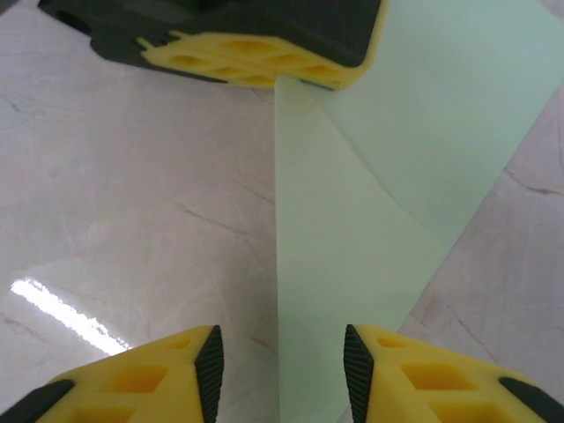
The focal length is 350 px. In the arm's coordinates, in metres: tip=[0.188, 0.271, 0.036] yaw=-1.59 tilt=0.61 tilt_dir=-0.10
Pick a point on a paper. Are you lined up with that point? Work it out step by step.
Paper: at (352, 274)
Spot straight below the gripper: (278, 325)
Offset right in the picture ≈ 0.027 m
Offset up in the picture ≈ 0.017 m
Picture right, in the arm's axes = (cos(yaw), sin(yaw)) = (cos(-1.59), sin(-1.59)) = (-0.019, -1.000)
Picture up, in the arm's axes = (-sin(yaw), cos(yaw)) = (1.000, -0.019)
Move = offset right × picture right + offset up × picture up = 0.027 × (-0.019, -1.000) + 0.017 × (1.000, -0.019) = (0.016, -0.027) m
Goal = tip + move = (0.188, 0.271) + (0.016, -0.027) = (0.204, 0.244) m
Distance to move = √(0.016² + (-0.027)²) = 0.031 m
Lined up (within 0.02 m)? 0.031 ≥ 0.02, so no
